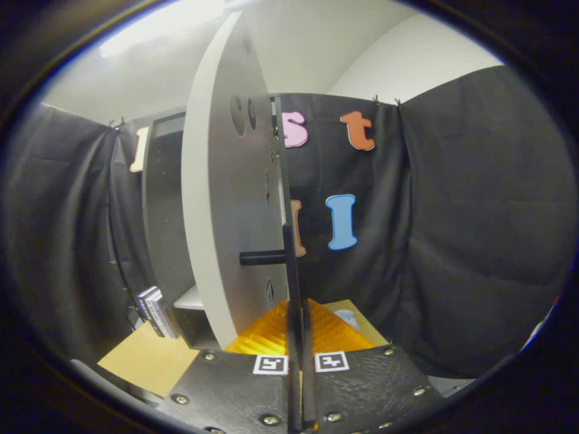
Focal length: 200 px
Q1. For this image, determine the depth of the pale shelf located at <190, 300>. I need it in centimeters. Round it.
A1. Roughly 23cm

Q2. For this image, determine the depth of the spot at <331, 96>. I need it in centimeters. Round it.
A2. Roughly 42cm

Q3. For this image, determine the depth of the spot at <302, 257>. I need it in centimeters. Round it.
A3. Roughly 44cm

